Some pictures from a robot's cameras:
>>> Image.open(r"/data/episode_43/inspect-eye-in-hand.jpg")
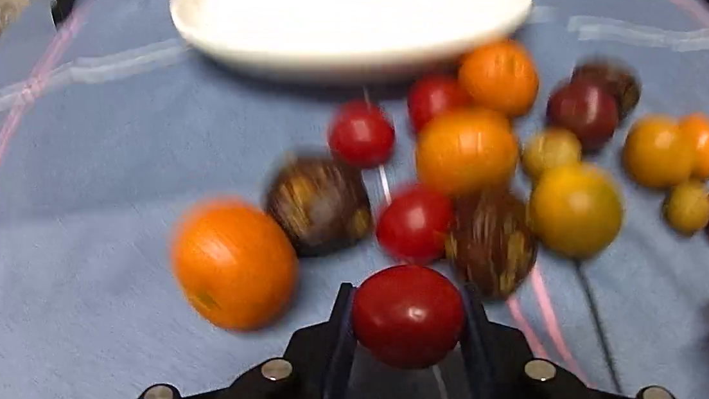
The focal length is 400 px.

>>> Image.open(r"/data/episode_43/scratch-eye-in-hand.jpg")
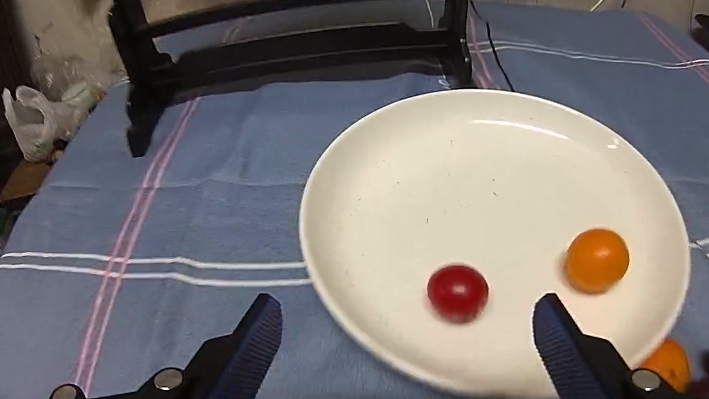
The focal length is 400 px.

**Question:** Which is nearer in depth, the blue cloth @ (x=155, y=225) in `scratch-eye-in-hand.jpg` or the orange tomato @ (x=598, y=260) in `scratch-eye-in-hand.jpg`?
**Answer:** The orange tomato

